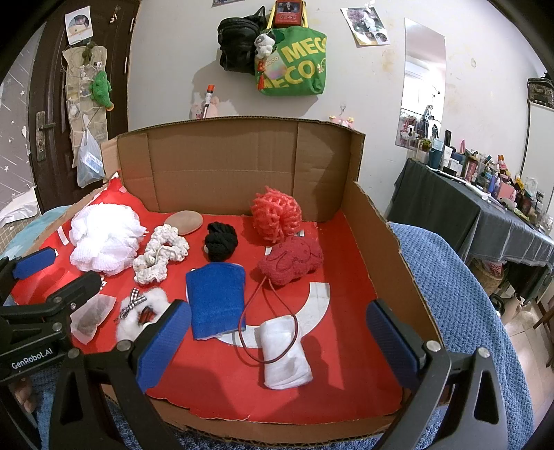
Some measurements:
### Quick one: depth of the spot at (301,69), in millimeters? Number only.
720

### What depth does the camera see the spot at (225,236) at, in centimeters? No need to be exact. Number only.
21

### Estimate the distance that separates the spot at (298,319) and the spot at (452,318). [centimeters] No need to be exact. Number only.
17

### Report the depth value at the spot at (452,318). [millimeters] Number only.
158

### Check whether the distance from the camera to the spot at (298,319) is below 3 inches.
no

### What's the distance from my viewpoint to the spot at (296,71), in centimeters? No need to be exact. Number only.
73

